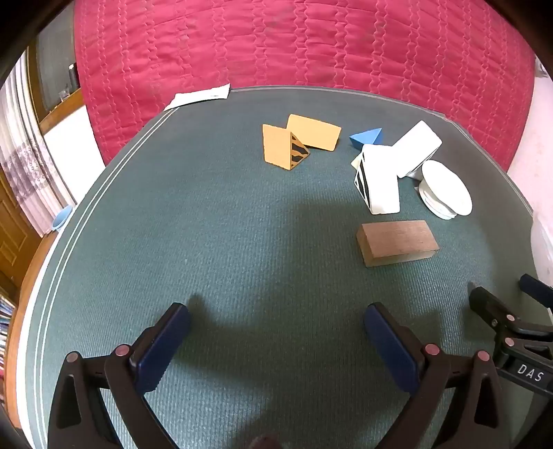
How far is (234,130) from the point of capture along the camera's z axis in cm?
25.7

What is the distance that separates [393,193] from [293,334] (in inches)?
5.33

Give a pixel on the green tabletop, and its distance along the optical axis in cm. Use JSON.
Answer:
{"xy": [207, 242], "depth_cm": 14.3}

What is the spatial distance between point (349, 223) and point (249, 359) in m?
0.115

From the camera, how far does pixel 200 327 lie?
107 millimetres

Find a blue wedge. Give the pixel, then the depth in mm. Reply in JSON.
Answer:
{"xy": [366, 137], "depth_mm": 190}

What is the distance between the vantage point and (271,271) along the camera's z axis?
13.0cm

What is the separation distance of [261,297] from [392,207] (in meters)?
0.127

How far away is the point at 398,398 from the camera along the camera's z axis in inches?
3.10

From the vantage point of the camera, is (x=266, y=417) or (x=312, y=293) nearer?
(x=266, y=417)

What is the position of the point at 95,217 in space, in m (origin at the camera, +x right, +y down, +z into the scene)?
(-0.194, -0.026, 0.163)

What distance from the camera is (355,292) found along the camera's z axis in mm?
120

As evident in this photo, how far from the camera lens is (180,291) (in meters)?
0.120

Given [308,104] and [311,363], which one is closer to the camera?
[311,363]

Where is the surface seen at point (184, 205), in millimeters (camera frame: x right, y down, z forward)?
(-80, -31, 167)

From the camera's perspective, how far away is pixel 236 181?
0.605ft

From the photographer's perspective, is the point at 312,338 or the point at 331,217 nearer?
the point at 312,338

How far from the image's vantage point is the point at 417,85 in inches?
15.04

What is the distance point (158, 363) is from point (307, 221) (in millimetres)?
130
